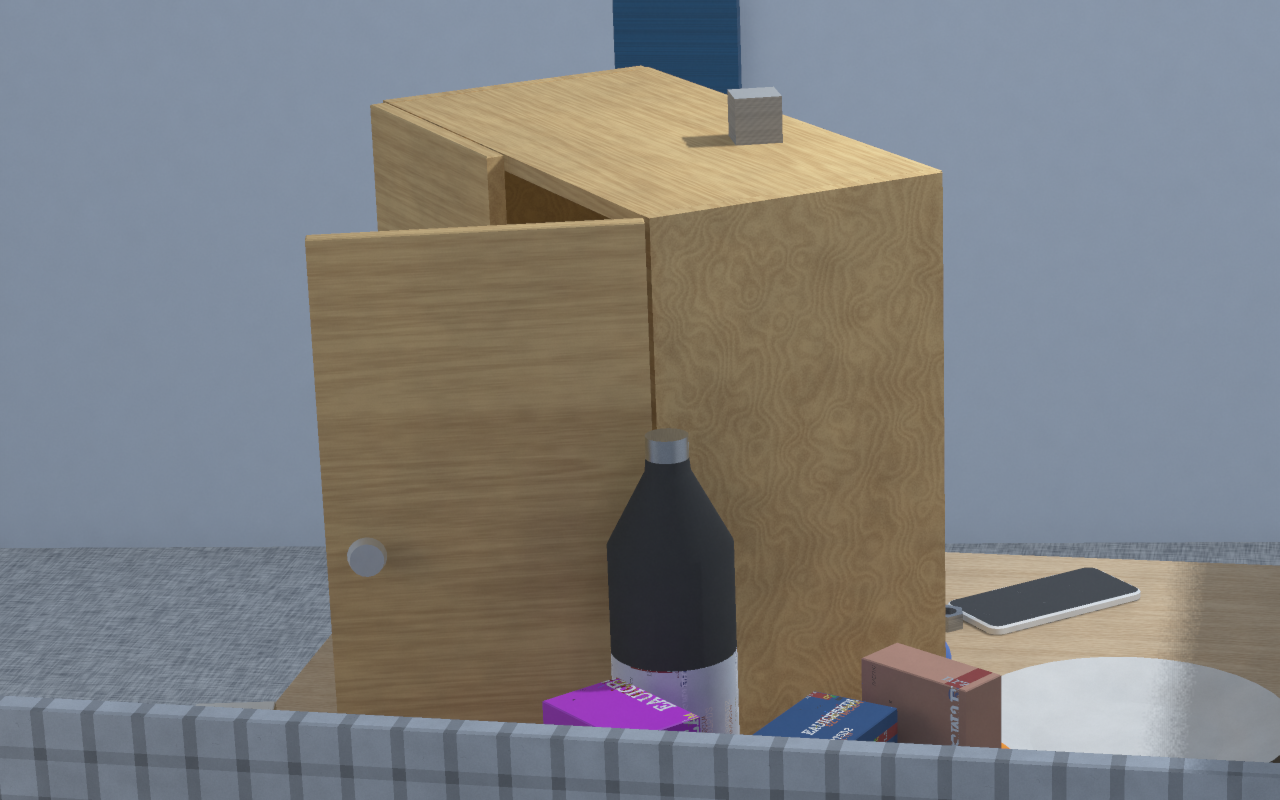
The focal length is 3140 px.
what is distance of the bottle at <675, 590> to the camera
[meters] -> 2.13 metres
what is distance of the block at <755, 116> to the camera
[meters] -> 2.36 metres
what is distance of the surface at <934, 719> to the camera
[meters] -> 2.08 metres
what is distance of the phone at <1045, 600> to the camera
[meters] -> 2.66 metres
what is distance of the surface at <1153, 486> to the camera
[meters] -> 5.22 metres
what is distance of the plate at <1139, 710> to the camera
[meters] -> 2.44 metres
